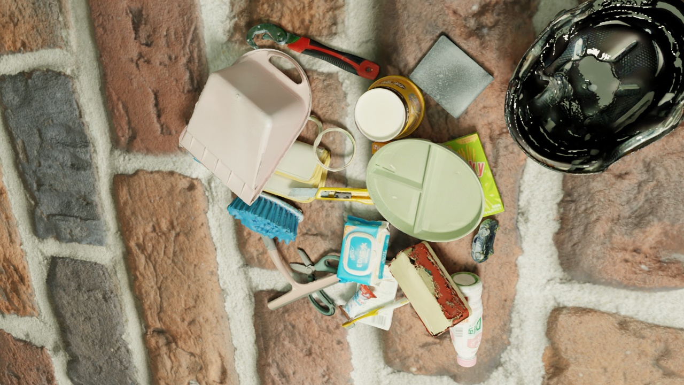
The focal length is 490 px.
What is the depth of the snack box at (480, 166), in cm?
91.8
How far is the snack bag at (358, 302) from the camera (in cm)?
105.0
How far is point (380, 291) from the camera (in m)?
1.04
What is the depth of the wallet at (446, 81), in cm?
87.9
